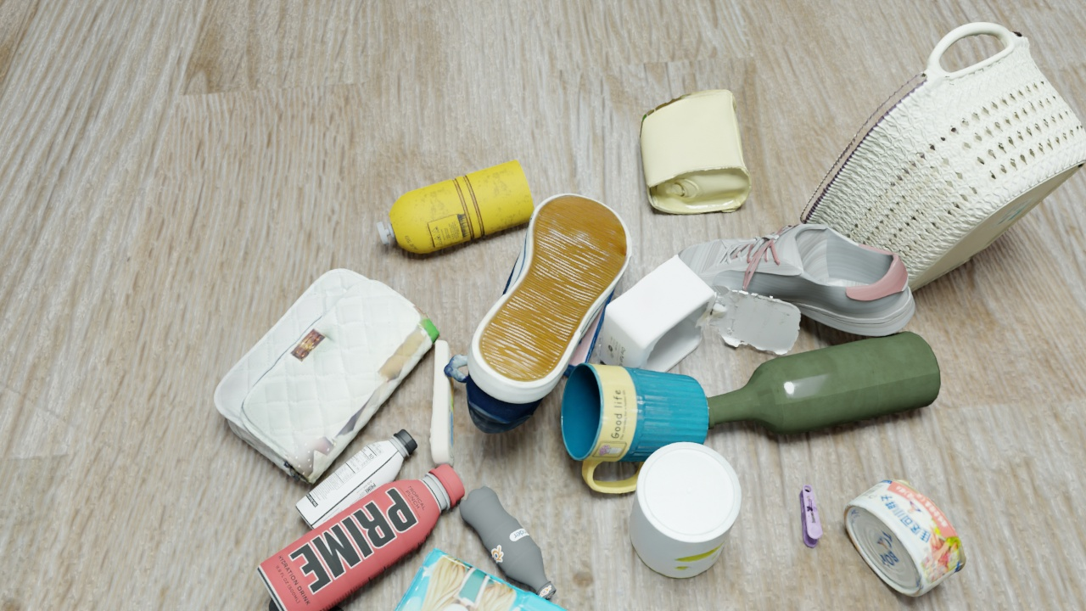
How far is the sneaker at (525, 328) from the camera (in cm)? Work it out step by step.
Edge pixels: (604, 204), (475, 426)
True size parallel to the image plane ≈ 24.1 cm
Size in pixels = √((604 − 475)² + (426 − 204)²) = 257 px
Focal length ≈ 780 px
Distance from the camera = focal length × true size / size in pixels = 780 × 24.1 / 257 = 73.1 cm
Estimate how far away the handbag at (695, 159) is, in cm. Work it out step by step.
Edge pixels: (695, 92), (695, 213)
True size parallel to the image plane ≈ 13.4 cm
Size in pixels = 213 − 92 = 121 px
Distance from the camera = focal length × true size / size in pixels = 780 × 13.4 / 121 = 86.4 cm
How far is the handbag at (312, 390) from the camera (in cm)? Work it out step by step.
Edge pixels: (390, 287), (252, 447)
True size parallel to the image plane ≈ 20.3 cm
Size in pixels = √((390 − 252)² + (447 − 287)²) = 211 px
Distance from the camera = focal length × true size / size in pixels = 780 × 20.3 / 211 = 75.0 cm
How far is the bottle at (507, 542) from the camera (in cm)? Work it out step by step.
Edge pixels: (470, 491), (550, 599)
True size parallel to the image plane ≈ 11.5 cm
Size in pixels = √((550 − 470)² + (599 − 491)²) = 134 px
Distance from the camera = focal length × true size / size in pixels = 780 × 11.5 / 134 = 66.9 cm
